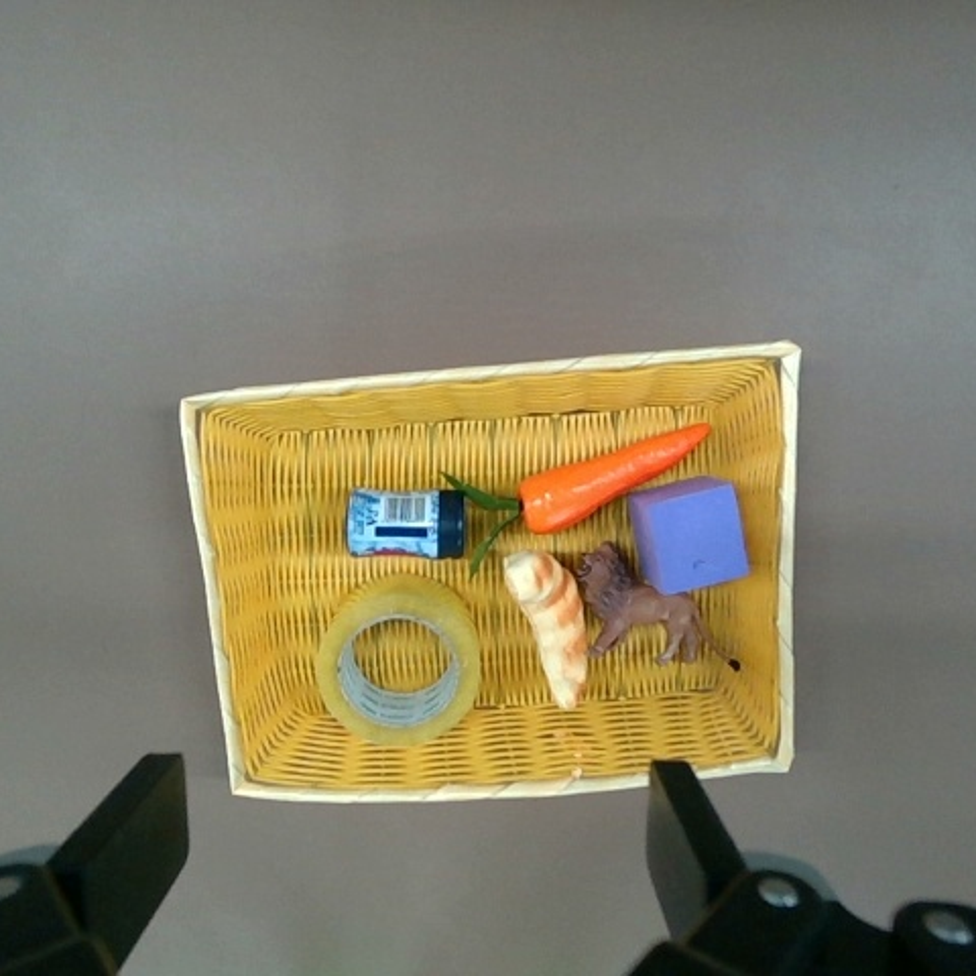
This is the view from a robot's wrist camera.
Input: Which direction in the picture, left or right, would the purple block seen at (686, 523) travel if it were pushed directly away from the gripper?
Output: Right
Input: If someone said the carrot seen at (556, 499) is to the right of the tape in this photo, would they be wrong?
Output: No
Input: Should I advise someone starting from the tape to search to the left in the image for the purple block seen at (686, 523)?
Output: No
